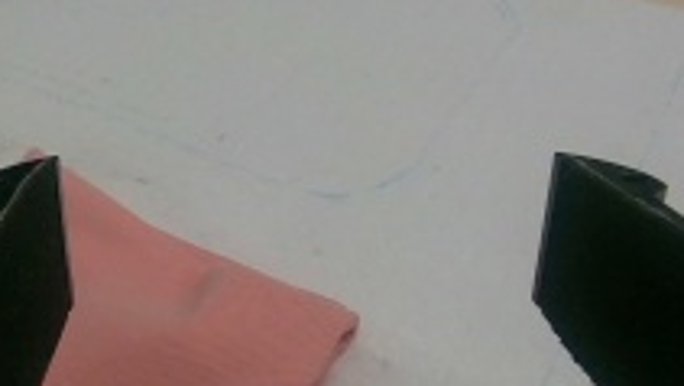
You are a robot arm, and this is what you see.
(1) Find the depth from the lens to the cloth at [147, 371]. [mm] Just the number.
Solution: 201
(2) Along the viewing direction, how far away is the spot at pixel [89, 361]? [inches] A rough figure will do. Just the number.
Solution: 8
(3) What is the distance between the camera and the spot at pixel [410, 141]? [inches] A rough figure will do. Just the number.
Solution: 11
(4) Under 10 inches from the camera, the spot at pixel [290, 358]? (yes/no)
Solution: Yes.
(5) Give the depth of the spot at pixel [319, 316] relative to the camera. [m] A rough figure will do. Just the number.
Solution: 0.22
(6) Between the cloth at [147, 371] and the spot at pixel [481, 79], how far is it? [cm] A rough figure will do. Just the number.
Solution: 19
